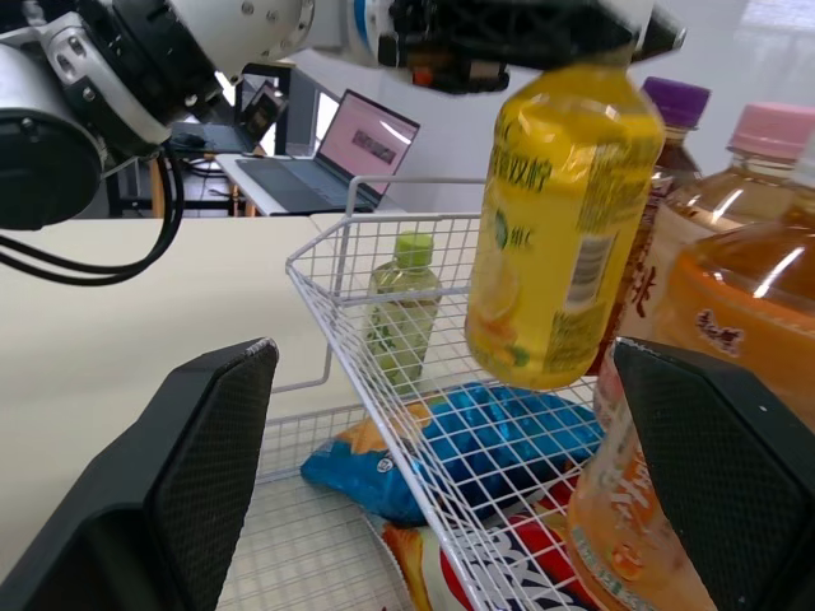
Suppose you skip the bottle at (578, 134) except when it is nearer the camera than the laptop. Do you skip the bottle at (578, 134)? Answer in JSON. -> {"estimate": "no"}
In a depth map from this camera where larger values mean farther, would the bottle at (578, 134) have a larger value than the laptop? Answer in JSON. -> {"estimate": "no"}
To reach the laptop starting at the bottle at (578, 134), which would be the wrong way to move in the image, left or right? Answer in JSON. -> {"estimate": "right"}
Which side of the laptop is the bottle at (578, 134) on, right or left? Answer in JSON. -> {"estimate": "right"}
